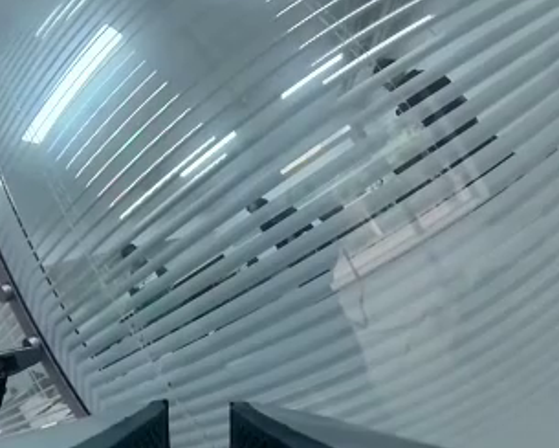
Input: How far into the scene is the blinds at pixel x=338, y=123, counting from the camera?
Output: ~23.0 cm
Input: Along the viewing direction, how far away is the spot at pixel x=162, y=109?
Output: ~24.3 cm
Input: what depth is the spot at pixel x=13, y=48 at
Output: ~25.4 cm
